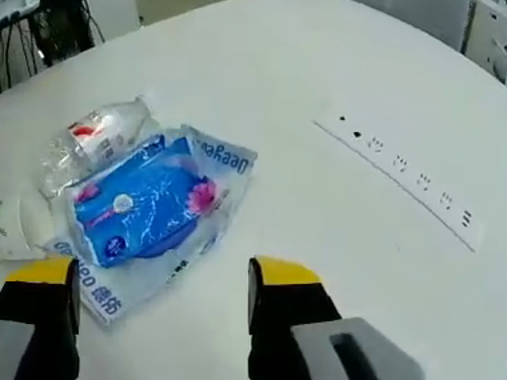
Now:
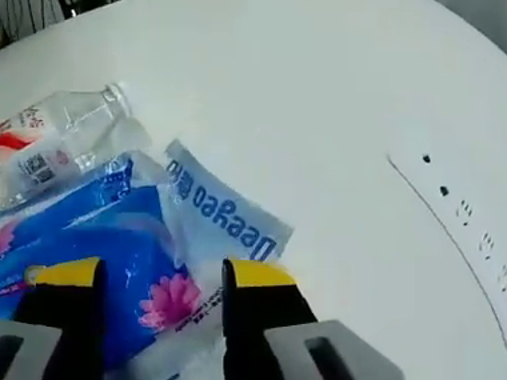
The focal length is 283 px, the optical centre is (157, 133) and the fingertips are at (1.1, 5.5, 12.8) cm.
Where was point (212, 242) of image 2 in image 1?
[215, 169]
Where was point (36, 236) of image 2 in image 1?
[115, 183]
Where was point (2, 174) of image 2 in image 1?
[81, 153]
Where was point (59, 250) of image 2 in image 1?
[133, 185]
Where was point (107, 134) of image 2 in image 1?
[139, 128]
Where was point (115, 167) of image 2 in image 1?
[151, 142]
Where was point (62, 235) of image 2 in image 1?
[131, 178]
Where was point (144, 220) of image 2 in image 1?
[179, 158]
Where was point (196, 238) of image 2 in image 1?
[206, 168]
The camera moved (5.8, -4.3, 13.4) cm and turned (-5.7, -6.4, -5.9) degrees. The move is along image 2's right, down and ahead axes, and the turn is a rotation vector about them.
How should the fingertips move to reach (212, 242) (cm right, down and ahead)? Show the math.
In image 1: (215, 169)
Lens distortion: small
Corrected for the turn = (215, 169) rotated by (5.7, 6.4, 5.9) degrees = (245, 149)
Parallax in y = 149 - 242 = -93 px
Pixels from centre = 149 - 133 = 16 px
Depth = (focal length * move down - pixels from centre * move ahead) / parallax = (283 * (-4.3) - 16 * 13.4) / (-93) = (-1216.9 - 214.4) / (-93) = -1431.3 / (-93) = 15.4 cm
Right of the camera ≈ 3.2 cm
Down from the camera ≈ 6.3 cm
Offset = (right, down, depth) - fingertips = (3.2, 6.3, 15.4) - (1.1, 5.5, 12.8) = (2.1, 0.8, 2.6) cm
If I closed now, would that point be between the fingertips? no
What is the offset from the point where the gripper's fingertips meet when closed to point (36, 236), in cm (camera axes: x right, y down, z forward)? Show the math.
In image 1: (115, 183)
Lens distortion: too large to triangulate
Depth ≈ 14.8 cm
Right of the camera ≈ -7.1 cm
Down from the camera ≈ 6.1 cm
Offset = (right, down, depth) - fingertips = (-7.1, 6.1, 14.8) - (1.1, 5.5, 12.8) = (-8.2, 0.6, 2.0) cm
If I closed now, would that point be between the fingertips? no
